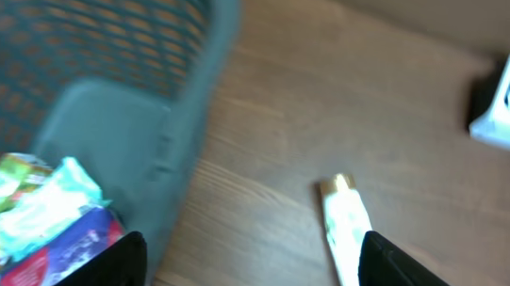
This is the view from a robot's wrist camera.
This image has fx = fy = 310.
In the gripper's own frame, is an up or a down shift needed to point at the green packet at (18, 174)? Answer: Down
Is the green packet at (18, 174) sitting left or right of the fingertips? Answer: Left
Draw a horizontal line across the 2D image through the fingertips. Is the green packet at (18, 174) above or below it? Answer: Above
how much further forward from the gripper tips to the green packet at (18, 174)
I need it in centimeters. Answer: Approximately 24.2 centimeters
